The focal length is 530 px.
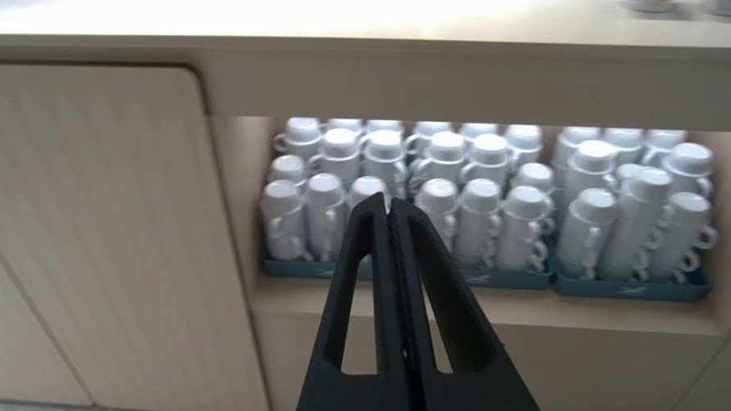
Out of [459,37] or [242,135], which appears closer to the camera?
[459,37]

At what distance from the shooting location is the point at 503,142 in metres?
0.936

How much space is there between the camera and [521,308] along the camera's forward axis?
36.79 inches

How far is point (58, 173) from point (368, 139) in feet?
1.661

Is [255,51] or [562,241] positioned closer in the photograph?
[255,51]

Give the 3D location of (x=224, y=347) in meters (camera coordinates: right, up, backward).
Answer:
(-0.264, -0.266, -0.968)

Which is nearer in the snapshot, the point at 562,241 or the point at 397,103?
the point at 397,103

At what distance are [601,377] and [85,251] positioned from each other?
0.938 m

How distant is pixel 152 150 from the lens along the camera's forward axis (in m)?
0.691

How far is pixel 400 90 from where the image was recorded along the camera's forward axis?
2.067ft

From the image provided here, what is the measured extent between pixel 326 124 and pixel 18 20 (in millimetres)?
531

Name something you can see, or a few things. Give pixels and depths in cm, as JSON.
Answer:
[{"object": "stacked mugs", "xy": [471, 207], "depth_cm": 90.9}]

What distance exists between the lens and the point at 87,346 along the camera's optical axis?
0.995 meters

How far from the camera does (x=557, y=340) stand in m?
0.928

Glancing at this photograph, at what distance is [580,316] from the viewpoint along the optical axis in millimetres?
925

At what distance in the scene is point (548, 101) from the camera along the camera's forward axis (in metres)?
0.632

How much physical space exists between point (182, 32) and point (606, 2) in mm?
516

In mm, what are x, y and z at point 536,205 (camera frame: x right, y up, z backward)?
(281, -1, -893)
